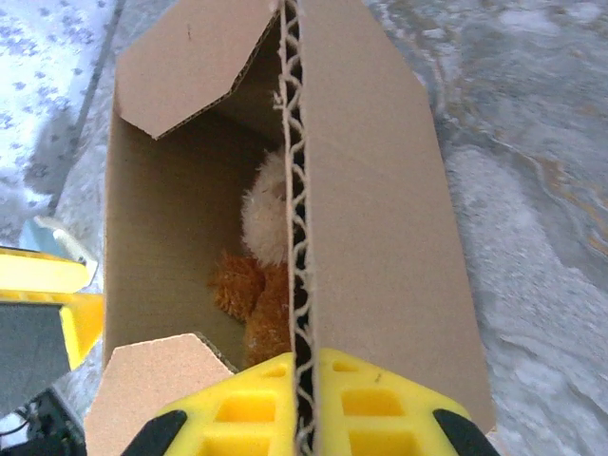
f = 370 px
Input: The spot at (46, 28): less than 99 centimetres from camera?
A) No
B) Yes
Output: B
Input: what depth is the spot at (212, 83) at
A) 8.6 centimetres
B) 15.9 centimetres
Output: B
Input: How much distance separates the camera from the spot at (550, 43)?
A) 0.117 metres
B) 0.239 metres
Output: B
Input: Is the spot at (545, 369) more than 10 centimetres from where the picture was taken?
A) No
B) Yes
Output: B
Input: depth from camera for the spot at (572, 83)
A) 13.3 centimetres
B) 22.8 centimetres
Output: B
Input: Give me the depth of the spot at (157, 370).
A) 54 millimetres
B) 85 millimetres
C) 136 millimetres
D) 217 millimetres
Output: C
